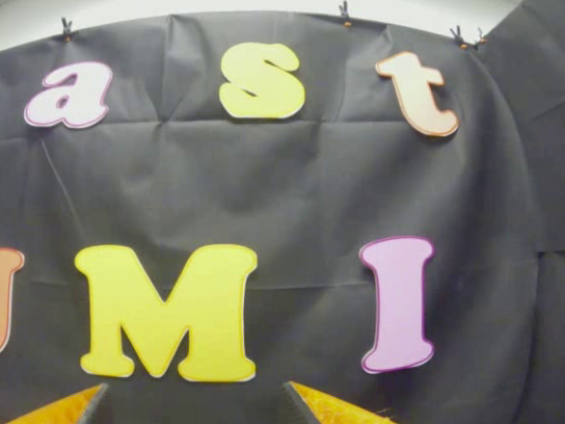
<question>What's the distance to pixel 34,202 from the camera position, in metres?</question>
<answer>0.585 metres</answer>
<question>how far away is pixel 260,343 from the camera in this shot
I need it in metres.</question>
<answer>0.586 metres</answer>
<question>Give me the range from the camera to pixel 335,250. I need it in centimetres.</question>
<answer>64.6 centimetres</answer>
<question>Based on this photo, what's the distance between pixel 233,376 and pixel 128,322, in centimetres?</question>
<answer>23.2 centimetres</answer>
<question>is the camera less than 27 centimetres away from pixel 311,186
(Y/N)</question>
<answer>N</answer>
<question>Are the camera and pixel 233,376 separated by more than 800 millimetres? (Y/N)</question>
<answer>N</answer>
